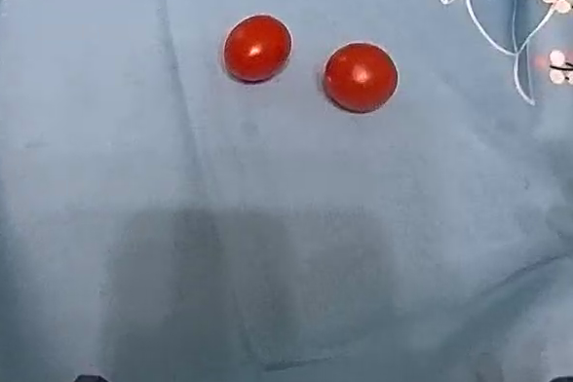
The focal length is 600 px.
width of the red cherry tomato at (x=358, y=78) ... 2.9cm.
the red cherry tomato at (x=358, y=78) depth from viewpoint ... 22.7cm.
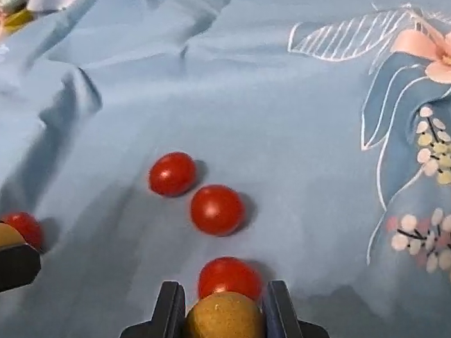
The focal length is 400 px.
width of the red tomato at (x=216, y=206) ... 2.8cm.
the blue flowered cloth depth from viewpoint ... 25.7cm.
